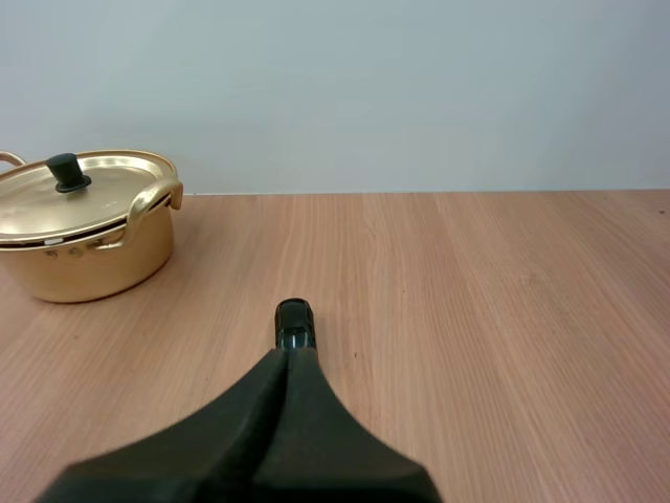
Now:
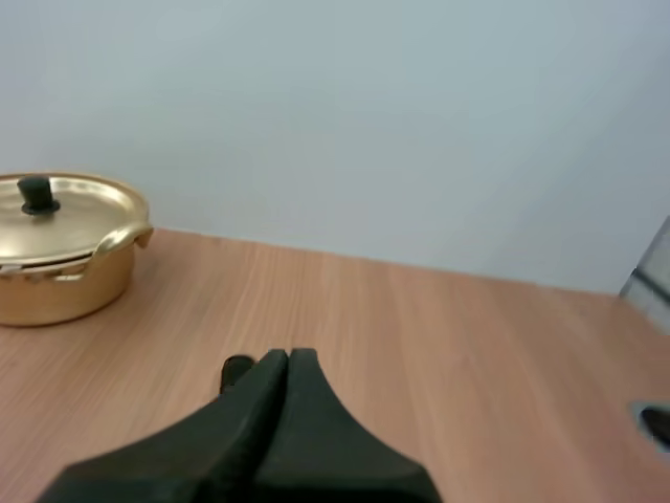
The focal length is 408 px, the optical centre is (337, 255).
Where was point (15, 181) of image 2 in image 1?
[45, 165]
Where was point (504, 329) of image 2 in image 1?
[572, 240]
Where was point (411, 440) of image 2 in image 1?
[486, 362]
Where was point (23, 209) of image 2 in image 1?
[57, 188]
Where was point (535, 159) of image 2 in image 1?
[586, 42]
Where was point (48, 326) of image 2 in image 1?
[103, 299]
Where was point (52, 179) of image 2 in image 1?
[81, 160]
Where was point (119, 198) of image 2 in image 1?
[147, 166]
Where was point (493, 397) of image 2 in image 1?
[571, 309]
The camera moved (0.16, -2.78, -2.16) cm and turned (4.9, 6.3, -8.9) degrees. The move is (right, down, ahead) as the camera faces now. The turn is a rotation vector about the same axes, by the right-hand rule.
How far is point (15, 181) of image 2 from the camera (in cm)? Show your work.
In image 1: (45, 165)
Lens distortion: small
Without the rotation = (45, 165) rotated by (-4.9, -6.3, 8.9) degrees = (-5, 144)
Shift in y = 144 − 181 = -37 px
Pixels from centre = 144 − 255 = -111 px
Depth = (focal length × move down − pixels from centre × move ahead) ÷ shift = (408 × (-2.78) − (-111) × (-2.16)) ÷ (-37) = (-1134.24 − 239.76) ÷ (-37) = -1374 ÷ (-37) = 37.1 cm
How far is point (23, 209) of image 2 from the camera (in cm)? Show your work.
In image 1: (57, 188)
Lens distortion: small
Without the rotation = (57, 188) rotated by (-4.9, -6.3, 8.9) degrees = (3, 170)
Shift in y = 170 − 209 = -39 px
Pixels from centre = 170 − 255 = -85 px
Depth = (focal length × move down − pixels from centre × move ahead) ÷ shift = (408 × (-2.78) − (-85) × (-2.16)) ÷ (-39) = (-1134.24 − 183.6) ÷ (-39) = -1317.84 ÷ (-39) = 33.8 cm
